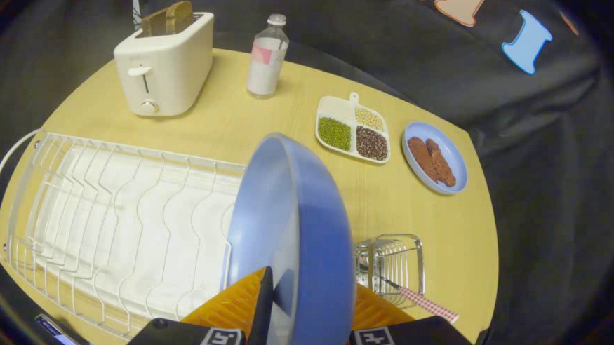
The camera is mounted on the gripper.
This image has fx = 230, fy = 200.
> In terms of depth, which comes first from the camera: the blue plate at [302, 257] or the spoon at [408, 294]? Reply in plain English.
Measured from the camera, the closer of the blue plate at [302, 257] and the spoon at [408, 294] is the blue plate.
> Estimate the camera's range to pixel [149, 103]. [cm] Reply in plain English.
In camera coordinates, pixel [149, 103] has a depth of 29.5 centimeters.
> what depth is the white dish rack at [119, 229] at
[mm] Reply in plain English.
The white dish rack at [119, 229] lies at roughly 219 millimeters from the camera.
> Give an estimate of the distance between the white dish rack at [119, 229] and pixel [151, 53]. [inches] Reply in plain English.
distance from the white dish rack at [119, 229] to pixel [151, 53] is roughly 11.0 inches
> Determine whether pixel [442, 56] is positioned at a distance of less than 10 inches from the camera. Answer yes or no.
no
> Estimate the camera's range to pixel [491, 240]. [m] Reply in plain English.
In this image, the depth of pixel [491, 240] is roughly 0.433 meters.
